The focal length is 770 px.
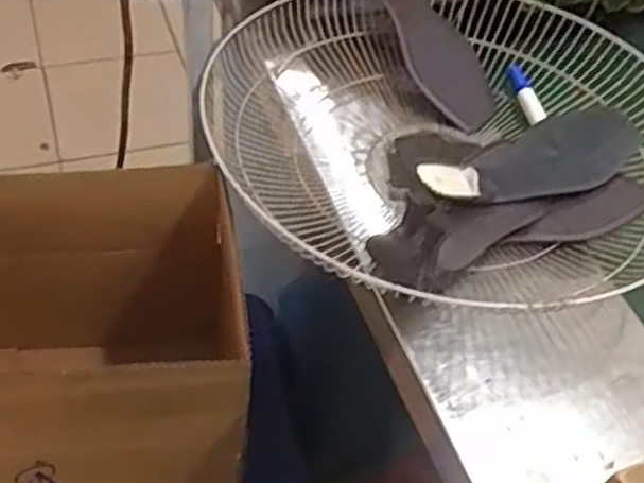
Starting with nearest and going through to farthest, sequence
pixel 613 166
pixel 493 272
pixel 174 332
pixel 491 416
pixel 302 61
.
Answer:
pixel 491 416
pixel 493 272
pixel 613 166
pixel 302 61
pixel 174 332

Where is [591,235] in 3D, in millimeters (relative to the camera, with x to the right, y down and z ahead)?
(226, -5, 667)

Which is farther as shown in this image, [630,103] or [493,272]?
[630,103]

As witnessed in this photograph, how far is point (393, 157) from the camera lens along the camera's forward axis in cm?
73.5

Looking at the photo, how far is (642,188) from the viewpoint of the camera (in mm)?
699

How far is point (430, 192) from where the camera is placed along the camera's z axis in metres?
0.630

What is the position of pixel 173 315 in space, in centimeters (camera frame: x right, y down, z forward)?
(-21.2, 10.6, 108.5)

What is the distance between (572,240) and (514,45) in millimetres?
271

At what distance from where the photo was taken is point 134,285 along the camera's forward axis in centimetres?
104.7

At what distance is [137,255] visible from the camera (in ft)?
3.291

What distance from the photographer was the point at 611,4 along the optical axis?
1015 mm

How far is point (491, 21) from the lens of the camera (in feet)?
2.731

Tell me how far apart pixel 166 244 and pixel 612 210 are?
1.810 ft

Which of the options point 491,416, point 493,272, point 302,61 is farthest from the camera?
point 302,61

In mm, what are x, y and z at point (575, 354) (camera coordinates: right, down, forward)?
(194, 87, 606)

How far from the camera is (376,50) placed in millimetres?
841

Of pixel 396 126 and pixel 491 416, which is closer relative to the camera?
pixel 491 416

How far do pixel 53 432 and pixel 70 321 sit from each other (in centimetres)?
33.5

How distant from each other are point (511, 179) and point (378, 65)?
9.21 inches

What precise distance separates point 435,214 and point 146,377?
0.330 metres

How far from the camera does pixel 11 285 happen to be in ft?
3.331

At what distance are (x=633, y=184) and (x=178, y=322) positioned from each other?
0.640m

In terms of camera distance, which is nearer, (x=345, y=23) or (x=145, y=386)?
(x=145, y=386)
